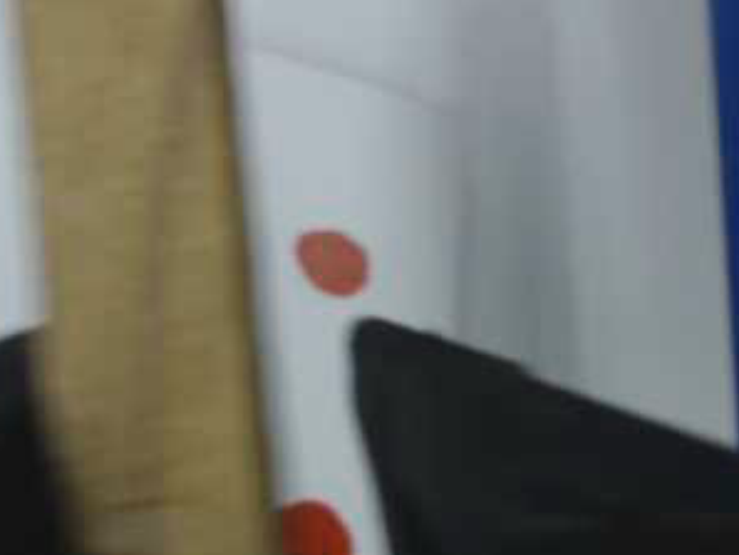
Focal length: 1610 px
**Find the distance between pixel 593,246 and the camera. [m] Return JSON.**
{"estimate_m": 0.396}

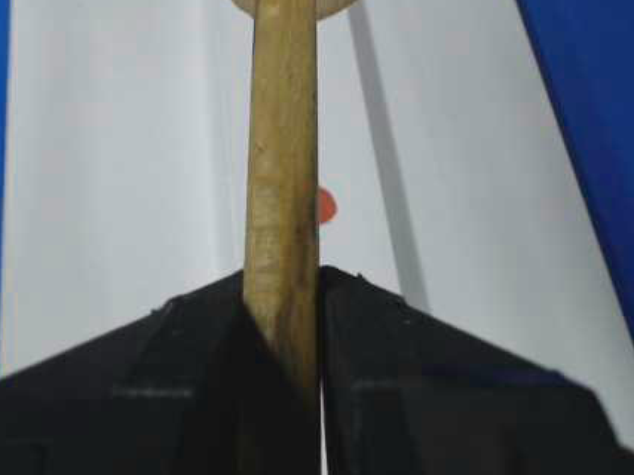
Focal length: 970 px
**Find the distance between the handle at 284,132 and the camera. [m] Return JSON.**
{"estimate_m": 0.137}

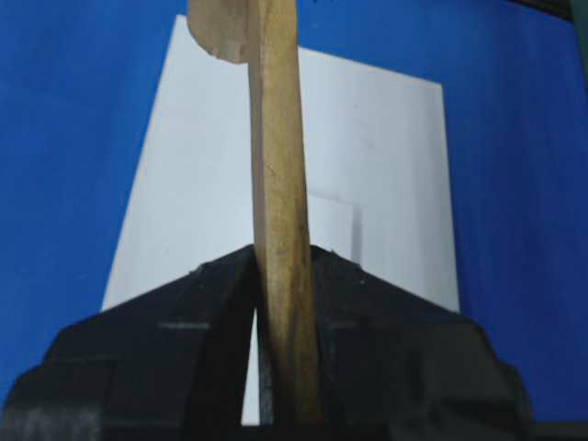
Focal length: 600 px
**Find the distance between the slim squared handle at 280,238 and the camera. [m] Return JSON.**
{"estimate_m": 0.133}

